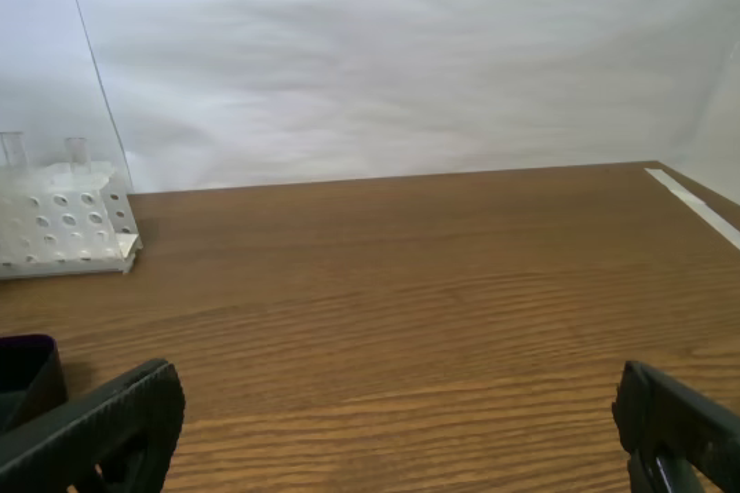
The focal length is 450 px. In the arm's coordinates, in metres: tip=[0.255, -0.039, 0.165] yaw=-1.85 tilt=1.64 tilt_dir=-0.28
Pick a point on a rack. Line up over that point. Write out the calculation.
Rack: pixel (48, 216)
Spot straight below the gripper: below the image
Error right in the image ≈ -0.330 m
Error up in the image ≈ 0.267 m
Image right, in the arm's axes = (cos(yaw), sin(yaw)) = (cos(-1.85), sin(-1.85)) = (-0.276, -0.961)
Image up, in the arm's axes = (-sin(yaw), cos(yaw)) = (0.961, -0.276)
Move = error right * image right + error up * image up = -0.330 * (-0.276, -0.961) + 0.267 * (0.961, -0.276) = (0.348, 0.243) m
New position = tip + move = (0.255, -0.039) + (0.348, 0.243) = (0.603, 0.204) m
Length of the move = sqrt(0.348^2 + 0.243^2) = 0.424 m
Lined up before moving (within 0.02 m)? 0.424 >= 0.02, so no
